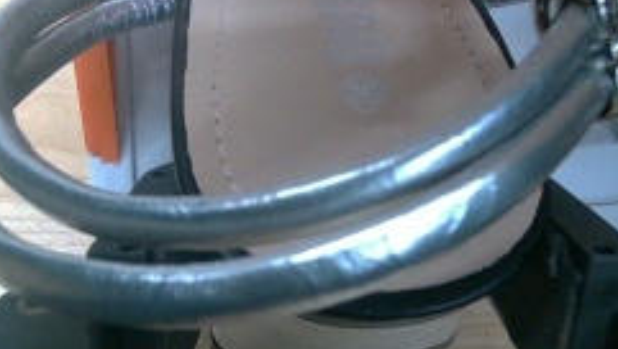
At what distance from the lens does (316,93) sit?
0.081 meters

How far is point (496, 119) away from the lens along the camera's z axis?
0.066 meters

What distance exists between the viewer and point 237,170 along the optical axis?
75 millimetres

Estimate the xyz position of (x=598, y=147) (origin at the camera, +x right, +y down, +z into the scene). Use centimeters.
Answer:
(8.5, -0.8, 16.3)

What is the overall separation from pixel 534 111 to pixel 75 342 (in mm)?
61

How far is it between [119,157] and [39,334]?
0.061 metres

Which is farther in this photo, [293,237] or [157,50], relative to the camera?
[157,50]

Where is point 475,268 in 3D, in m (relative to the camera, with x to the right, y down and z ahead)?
(0.022, 0.013, 0.074)

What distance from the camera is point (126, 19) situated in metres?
0.099

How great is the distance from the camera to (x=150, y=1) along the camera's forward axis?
100 millimetres

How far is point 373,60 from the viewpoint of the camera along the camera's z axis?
0.275 feet

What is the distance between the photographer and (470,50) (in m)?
0.085

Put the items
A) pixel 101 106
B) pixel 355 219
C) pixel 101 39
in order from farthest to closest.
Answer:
pixel 101 106
pixel 101 39
pixel 355 219

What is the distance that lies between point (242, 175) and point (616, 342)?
0.182 feet

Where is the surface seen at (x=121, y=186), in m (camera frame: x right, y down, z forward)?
(-0.039, 0.003, 0.116)

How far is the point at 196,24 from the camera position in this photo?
88mm

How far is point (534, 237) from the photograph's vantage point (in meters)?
0.080

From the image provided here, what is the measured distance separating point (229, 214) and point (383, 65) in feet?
0.117

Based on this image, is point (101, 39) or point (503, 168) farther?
point (101, 39)

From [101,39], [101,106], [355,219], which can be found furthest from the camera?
[101,106]

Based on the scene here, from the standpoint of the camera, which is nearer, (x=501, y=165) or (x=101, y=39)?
(x=501, y=165)

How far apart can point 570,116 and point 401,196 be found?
2.5cm

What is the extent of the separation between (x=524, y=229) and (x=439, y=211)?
0.026m
